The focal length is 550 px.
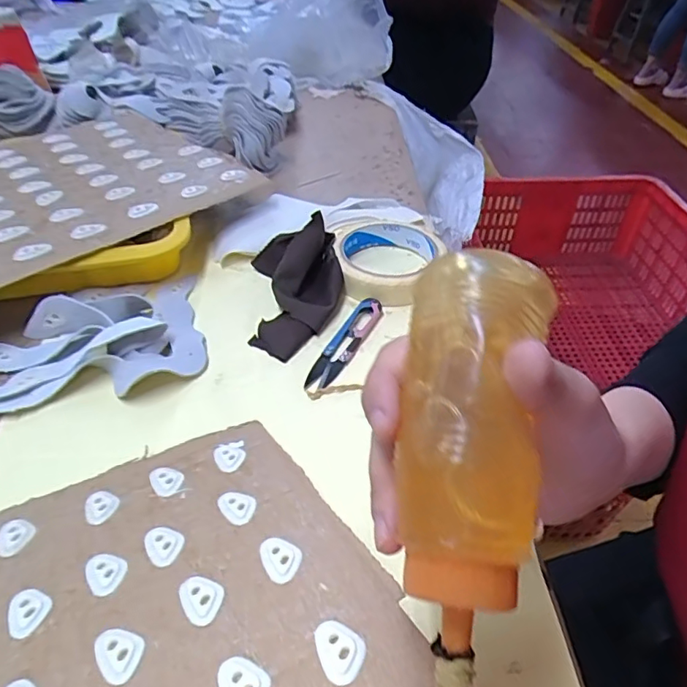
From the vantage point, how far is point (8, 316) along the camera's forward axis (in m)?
0.429

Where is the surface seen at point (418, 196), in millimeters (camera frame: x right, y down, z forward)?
(78, -154, 576)

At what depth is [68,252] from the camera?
0.408 meters

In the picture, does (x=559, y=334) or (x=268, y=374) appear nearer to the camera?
(x=268, y=374)

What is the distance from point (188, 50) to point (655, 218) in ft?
2.963

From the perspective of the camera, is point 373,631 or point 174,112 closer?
point 373,631

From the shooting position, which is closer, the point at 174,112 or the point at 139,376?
the point at 139,376

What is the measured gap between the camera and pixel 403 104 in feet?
2.595

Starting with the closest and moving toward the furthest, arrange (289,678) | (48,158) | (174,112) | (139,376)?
(289,678) < (139,376) < (48,158) < (174,112)

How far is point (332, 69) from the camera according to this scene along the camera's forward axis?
0.880 meters

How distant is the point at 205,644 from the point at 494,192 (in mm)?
998

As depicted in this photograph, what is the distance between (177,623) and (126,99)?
628 millimetres

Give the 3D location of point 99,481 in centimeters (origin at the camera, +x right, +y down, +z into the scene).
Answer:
(-13.7, 7.7, 30.9)

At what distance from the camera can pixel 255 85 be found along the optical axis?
0.683 metres

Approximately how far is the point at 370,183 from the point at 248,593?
0.465 metres

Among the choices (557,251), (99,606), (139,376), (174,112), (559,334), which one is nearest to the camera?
(99,606)

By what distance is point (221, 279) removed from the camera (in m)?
0.465

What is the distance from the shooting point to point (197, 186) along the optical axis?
0.489 meters

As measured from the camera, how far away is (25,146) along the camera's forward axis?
55.7cm

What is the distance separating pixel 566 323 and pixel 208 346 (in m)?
0.827

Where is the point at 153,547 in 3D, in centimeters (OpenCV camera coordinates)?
(-9.0, 9.6, 26.0)

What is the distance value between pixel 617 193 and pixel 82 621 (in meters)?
1.136

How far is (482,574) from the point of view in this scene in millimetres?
159
